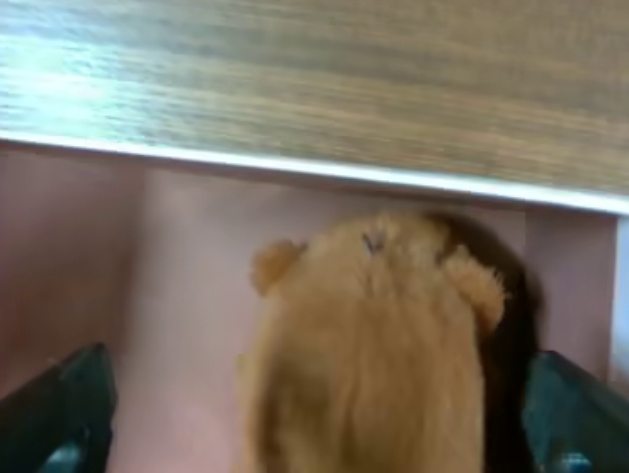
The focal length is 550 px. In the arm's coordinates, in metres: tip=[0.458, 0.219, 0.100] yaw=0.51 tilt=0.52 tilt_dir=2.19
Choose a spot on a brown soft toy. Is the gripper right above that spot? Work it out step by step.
Brown soft toy: at (386, 303)
Where the gripper would land: (339, 329)
Error right in the picture ≈ 0.011 m
Error up in the picture ≈ 0.005 m
Picture right, in the arm's axes = (cos(yaw), sin(yaw)) = (cos(0.51), sin(0.51)) = (0.873, 0.488)
Picture up, in the arm's axes = (-sin(yaw), cos(yaw)) = (-0.488, 0.873)
Move = error right × picture right + error up × picture up = 0.011 × (0.873, 0.488) + 0.005 × (-0.488, 0.873) = (0.007, 0.010) m
Target = tip + move = (0.458, 0.219) + (0.007, 0.010) = (0.465, 0.229) m
Length of the move = √(0.007² + 0.010²) = 0.012 m
Lined up (within 0.02 m)? 0.012 < 0.02, so yes
